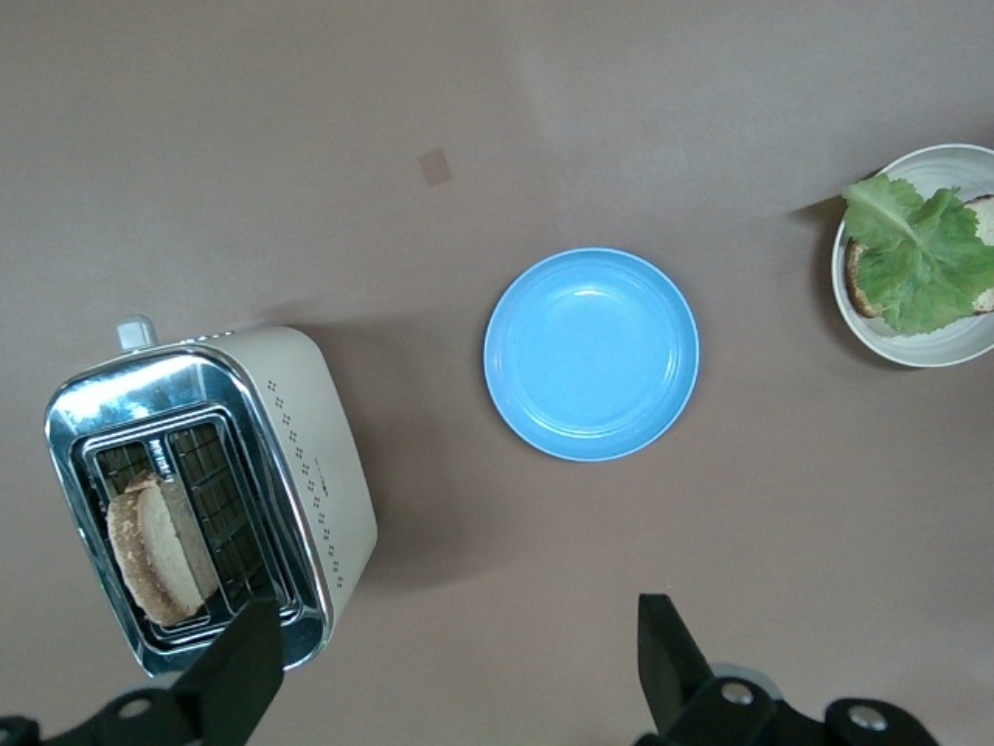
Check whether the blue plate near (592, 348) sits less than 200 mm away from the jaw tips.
no
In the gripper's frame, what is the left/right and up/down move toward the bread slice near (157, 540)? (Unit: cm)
left: 21.4, down: 6.1
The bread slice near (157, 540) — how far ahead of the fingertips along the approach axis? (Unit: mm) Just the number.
218
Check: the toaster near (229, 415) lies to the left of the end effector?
yes
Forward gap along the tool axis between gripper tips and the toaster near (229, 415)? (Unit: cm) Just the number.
24.1
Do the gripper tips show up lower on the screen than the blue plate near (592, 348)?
yes
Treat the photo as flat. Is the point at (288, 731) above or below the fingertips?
below
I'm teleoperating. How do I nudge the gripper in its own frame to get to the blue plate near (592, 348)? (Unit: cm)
right: 9.5, up: 5.5, forward: 41.0
